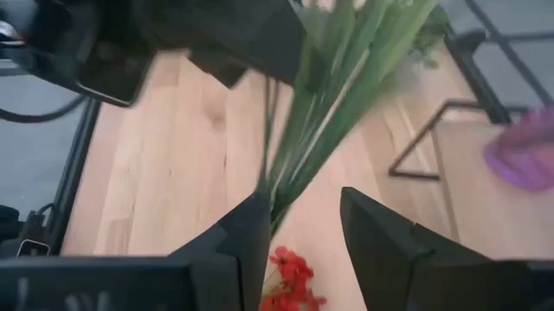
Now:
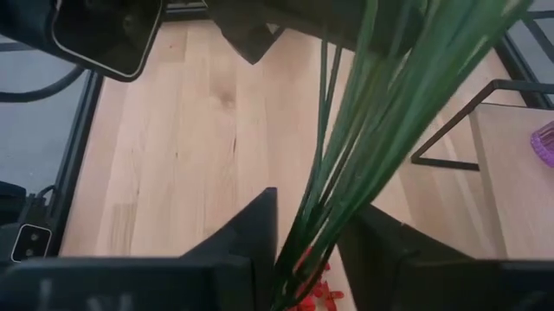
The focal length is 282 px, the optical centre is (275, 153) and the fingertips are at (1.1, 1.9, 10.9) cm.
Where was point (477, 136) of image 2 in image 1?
[437, 149]
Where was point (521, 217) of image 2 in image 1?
[476, 221]
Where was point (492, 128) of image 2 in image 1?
[450, 143]
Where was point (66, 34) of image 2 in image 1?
[84, 76]
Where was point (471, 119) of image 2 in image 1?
[432, 134]
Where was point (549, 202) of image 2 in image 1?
[500, 208]
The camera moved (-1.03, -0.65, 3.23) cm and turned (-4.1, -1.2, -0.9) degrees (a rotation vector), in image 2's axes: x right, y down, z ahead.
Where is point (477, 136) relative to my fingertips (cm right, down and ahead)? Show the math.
Match in image 1: (437, 149)
Lens distortion: small
Corrected for the turn = (437, 149) rotated by (4.1, 1.2, 0.9) degrees = (446, 131)
Shift in x = 446 - 477 = -31 px
Pixels from centre = 446 - 275 = 171 px
Depth = (focal length * move right - pixels from centre * move ahead) / shift = (282 * (-1.03) - 171 * 3.23) / (-31) = (-290.46 - 552.33) / (-31) = -842.79 / (-31) = 27.2 cm
Right of the camera ~ 19.7 cm
Down from the camera ~ -1.7 cm
From the fingertips = (right, down, depth) - fingertips = (19.7, -1.7, 27.2) - (1.1, 1.9, 10.9) = (18.6, -3.6, 16.3) cm
Would the fingertips close on that exact spot? no
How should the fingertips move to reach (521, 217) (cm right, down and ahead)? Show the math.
Match in image 1: (476, 221)
Lens distortion: small
Corrected for the turn = (476, 221) rotated by (4.1, 1.2, 0.9) degrees = (481, 204)
Shift in x = 481 - 521 = -40 px
Pixels from centre = 481 - 275 = 206 px
Depth = (focal length * move right - pixels from centre * move ahead) / shift = (282 * (-1.03) - 206 * 3.23) / (-40) = (-290.46 - 665.38) / (-40) = -955.84 / (-40) = 23.9 cm
Right of the camera ~ 21.1 cm
Down from the camera ~ 5.5 cm
From the fingertips = (right, down, depth) - fingertips = (21.1, 5.5, 23.9) - (1.1, 1.9, 10.9) = (20.0, 3.6, 13.0) cm
Would the fingertips close on that exact spot? no
